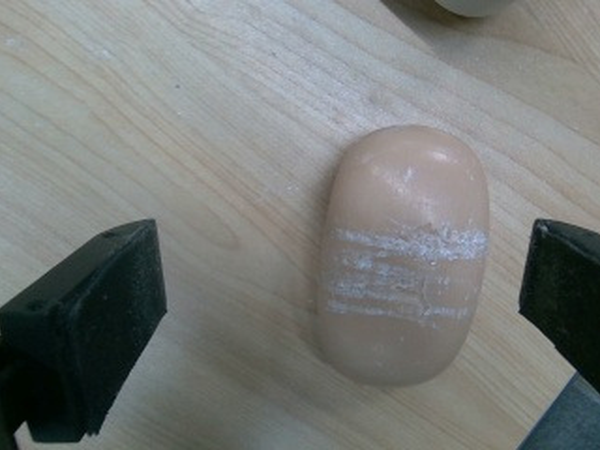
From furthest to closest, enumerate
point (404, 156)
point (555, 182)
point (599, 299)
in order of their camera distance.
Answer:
point (555, 182) > point (404, 156) > point (599, 299)

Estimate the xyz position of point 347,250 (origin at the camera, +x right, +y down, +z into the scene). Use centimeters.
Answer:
(1.6, 0.8, 13.2)

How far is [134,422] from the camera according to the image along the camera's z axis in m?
0.153

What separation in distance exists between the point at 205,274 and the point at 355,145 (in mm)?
70

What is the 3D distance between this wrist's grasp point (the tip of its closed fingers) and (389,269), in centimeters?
2.6

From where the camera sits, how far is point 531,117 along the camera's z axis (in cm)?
15.0

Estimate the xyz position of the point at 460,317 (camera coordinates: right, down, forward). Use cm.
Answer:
(5.4, 3.1, 13.4)

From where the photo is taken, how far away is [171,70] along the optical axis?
13.8 cm

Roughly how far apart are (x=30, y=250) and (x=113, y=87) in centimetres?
6.2

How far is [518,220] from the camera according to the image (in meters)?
0.155

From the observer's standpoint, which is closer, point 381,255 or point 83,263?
point 83,263

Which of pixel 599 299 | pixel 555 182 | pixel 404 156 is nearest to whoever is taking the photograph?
pixel 599 299

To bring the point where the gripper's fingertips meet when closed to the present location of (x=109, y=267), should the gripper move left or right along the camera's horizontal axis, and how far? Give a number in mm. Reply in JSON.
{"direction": "left", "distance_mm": 48}

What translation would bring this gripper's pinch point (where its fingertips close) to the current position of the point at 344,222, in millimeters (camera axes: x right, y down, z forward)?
(0, -7, 20)

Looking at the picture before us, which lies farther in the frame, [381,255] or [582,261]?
[381,255]

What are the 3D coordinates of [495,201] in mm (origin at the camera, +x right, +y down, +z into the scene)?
(76, -9, 153)

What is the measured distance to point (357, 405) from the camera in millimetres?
159

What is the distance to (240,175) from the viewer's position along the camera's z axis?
14.5cm

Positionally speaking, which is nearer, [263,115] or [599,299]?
[599,299]

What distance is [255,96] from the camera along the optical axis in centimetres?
14.2

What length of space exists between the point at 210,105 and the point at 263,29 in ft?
0.104

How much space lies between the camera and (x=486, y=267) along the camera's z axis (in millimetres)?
156

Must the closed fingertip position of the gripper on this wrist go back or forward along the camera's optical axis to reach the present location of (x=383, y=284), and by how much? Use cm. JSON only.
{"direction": "forward", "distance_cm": 2.0}

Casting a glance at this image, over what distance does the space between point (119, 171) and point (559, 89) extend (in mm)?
164

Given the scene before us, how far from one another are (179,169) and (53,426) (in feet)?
0.305

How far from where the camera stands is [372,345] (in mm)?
136
